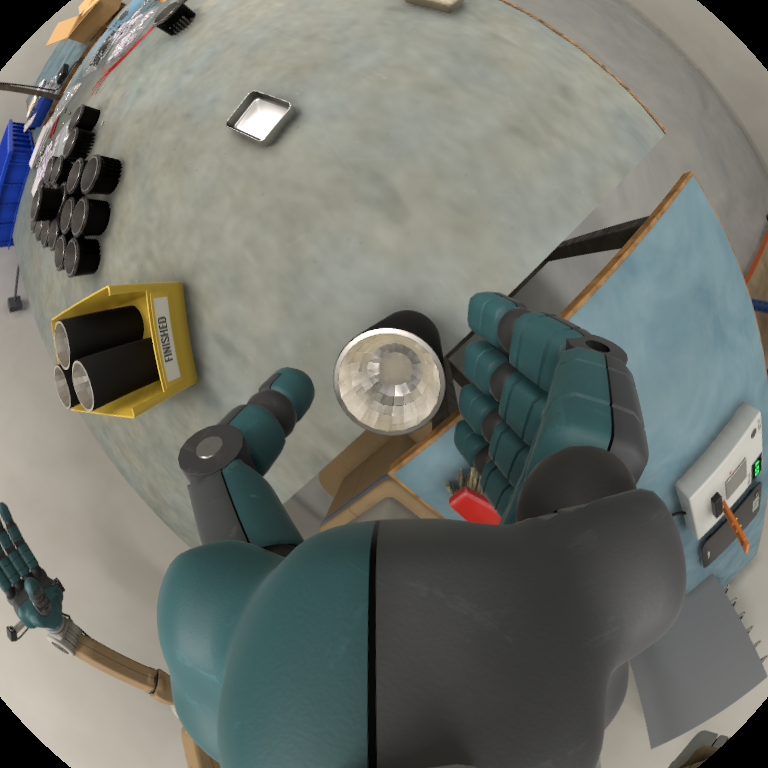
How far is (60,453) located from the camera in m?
0.591

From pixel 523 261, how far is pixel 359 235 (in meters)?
0.169

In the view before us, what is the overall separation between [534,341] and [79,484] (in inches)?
50.08

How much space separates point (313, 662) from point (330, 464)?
108.5 centimetres

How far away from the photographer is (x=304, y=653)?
1.8 cm

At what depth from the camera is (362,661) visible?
18mm

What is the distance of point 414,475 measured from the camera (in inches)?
13.97

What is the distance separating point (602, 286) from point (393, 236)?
231mm

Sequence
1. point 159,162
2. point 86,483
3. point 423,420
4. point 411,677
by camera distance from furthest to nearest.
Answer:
point 86,483 → point 159,162 → point 423,420 → point 411,677

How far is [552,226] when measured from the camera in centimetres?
24.2

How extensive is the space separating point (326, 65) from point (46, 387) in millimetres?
1420

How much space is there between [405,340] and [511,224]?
18.5 cm

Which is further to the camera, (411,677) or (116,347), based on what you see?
(116,347)

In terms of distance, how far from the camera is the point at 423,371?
0.654 feet

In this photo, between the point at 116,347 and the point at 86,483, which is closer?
the point at 116,347

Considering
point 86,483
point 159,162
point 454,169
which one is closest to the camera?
point 454,169

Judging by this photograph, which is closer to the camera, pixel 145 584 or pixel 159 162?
pixel 159 162

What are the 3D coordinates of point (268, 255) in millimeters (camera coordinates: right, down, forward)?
(-130, -145, 298)

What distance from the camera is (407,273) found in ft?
0.932

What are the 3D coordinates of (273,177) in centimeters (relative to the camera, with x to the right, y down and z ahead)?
(-12.6, -23.6, 26.8)

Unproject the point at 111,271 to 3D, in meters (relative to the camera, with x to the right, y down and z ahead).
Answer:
(-0.475, -0.196, 0.340)

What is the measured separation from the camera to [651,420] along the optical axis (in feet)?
0.921

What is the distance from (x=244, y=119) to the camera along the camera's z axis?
242mm
